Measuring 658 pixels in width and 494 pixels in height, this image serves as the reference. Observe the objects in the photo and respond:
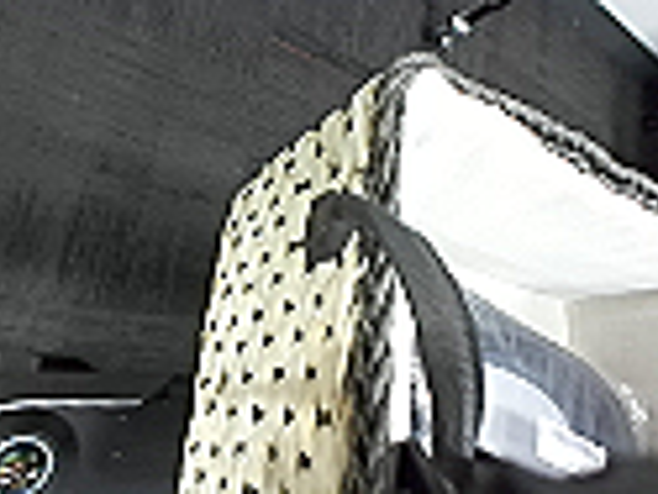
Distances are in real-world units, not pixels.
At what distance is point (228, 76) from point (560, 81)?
1.175 meters

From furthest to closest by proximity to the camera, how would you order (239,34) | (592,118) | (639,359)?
1. (592,118)
2. (239,34)
3. (639,359)

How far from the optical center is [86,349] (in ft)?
2.343

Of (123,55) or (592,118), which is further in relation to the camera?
(592,118)

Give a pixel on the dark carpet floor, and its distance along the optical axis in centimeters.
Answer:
(76,170), 73.3 centimeters

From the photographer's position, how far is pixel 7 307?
0.666 metres

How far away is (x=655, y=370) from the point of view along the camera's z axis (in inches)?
15.34

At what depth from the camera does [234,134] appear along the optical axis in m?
0.887

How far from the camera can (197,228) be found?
32.63 inches

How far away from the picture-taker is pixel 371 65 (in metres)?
1.093

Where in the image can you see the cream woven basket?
[286, 354]

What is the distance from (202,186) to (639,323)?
683 millimetres

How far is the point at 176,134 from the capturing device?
825mm

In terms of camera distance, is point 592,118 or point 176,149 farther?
point 592,118

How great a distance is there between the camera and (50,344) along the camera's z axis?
689 millimetres

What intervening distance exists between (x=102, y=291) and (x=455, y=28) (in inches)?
38.76

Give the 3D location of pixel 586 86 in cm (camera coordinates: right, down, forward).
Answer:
(90.4, -56.3, 163.7)

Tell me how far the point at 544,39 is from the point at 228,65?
112.9 centimetres

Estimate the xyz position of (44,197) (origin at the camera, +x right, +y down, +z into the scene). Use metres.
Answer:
(-0.418, -0.074, 0.706)
